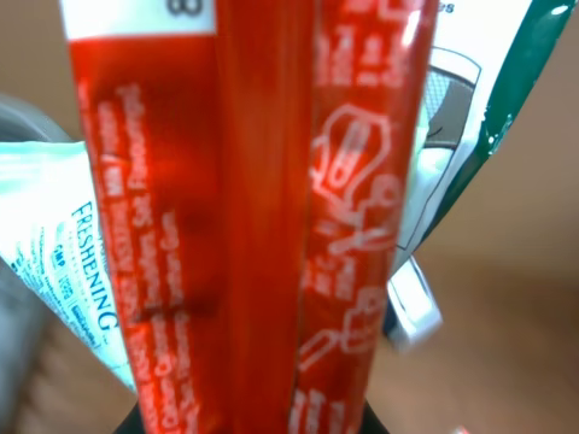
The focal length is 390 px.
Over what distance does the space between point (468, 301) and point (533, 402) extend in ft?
0.61

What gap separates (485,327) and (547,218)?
0.25 m

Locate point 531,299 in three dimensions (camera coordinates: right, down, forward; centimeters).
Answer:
(49.9, 17.2, 85.5)

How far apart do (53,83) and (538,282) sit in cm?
100.2

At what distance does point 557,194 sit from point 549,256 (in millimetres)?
235

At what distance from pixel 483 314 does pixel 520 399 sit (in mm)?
151

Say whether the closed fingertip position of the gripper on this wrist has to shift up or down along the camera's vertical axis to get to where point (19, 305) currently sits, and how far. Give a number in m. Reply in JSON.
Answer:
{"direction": "down", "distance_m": 0.072}

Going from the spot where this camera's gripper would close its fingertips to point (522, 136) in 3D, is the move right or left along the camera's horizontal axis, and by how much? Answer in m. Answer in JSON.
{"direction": "right", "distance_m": 0.364}

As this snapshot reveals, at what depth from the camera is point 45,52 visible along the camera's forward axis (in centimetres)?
47.6

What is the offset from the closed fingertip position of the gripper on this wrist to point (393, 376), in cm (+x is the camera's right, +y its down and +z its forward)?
(17.0, 21.4, 52.6)

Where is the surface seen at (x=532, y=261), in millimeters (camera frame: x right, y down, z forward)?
(544, 99, 927)

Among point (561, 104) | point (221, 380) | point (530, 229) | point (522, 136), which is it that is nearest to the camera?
point (221, 380)

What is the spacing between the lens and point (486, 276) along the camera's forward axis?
0.84m

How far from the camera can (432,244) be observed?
840 mm

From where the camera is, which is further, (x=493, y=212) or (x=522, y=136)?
(x=493, y=212)

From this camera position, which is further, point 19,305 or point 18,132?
point 19,305

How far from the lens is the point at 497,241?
33.84 inches

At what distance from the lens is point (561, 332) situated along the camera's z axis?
829 millimetres

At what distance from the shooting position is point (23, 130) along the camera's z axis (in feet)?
0.99

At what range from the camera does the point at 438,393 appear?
633 millimetres

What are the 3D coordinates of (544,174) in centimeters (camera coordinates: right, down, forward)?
(42.8, -7.2, 69.8)

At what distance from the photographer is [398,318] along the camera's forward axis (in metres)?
0.62

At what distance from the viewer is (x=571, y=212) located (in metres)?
0.79

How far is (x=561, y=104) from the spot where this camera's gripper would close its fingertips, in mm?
653

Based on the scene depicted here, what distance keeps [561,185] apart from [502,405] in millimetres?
388

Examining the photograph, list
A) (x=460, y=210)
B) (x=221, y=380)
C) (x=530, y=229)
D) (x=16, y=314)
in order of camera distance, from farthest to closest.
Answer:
(x=530, y=229)
(x=460, y=210)
(x=16, y=314)
(x=221, y=380)
